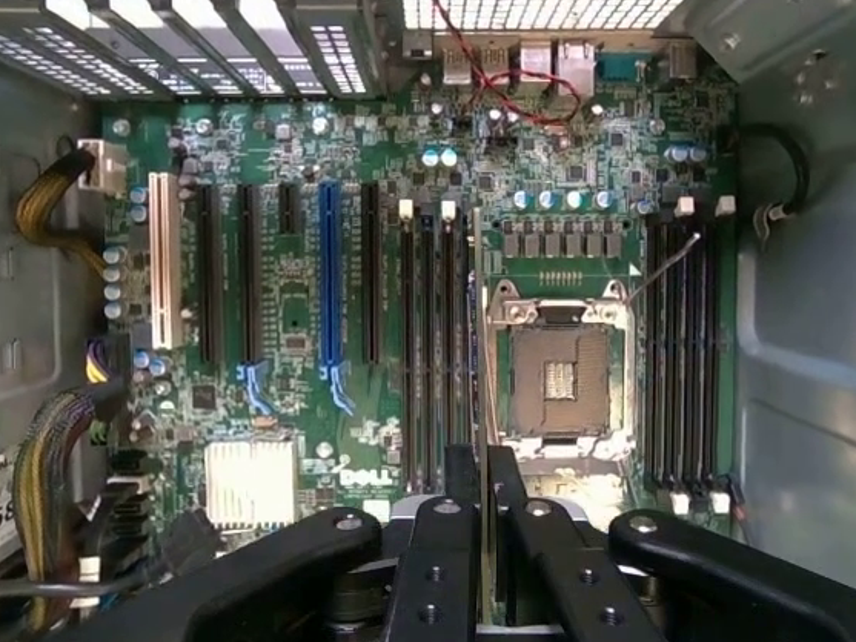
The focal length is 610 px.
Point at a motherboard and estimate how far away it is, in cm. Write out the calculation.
Pixel: (351, 289)
Edge pixels: (105, 310), (733, 290)
Size in pixels = √((733 − 105)² + (310 − 290)²) = 628 px
Actual size ≈ 31.7 cm
Depth = focal length × actual size / size in pixels = 610 × 31.7 / 628 = 30.8 cm
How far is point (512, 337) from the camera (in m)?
0.306
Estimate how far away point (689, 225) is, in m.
0.302
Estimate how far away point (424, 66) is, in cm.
30.1
